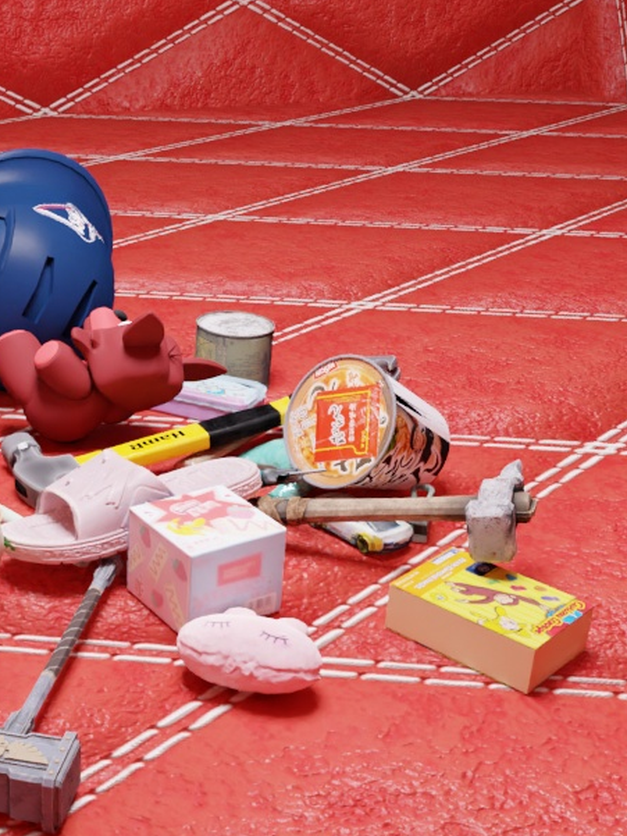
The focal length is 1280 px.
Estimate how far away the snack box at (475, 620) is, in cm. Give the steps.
Endpoints: (393, 580), (576, 656)
Physical span ≈ 15.3 cm
Span in pixels = √((576 − 393)² + (656 − 580)²) = 198 px
Distance from the camera = focal length × physical span / span in pixels = 1280 × 15.3 / 198 = 98.9 cm
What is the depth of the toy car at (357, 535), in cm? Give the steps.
Endpoints: (316, 528), (413, 528)
Physical span ≈ 8.7 cm
Span in pixels = 413 − 316 = 97 px
Distance from the camera = focal length × physical span / span in pixels = 1280 × 8.7 / 97 = 114.8 cm
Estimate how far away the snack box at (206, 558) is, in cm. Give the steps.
Endpoints: (127, 558), (284, 558)
Physical span ≈ 12.7 cm
Span in pixels = 284 − 127 = 157 px
Distance from the camera = focal length × physical span / span in pixels = 1280 × 12.7 / 157 = 103.5 cm
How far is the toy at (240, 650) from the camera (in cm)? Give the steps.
Endpoints: (178, 633), (321, 665)
Physical span ≈ 10.9 cm
Span in pixels = √((321 − 178)² + (665 − 633)²) = 147 px
Distance from the camera = focal length × physical span / span in pixels = 1280 × 10.9 / 147 = 94.9 cm
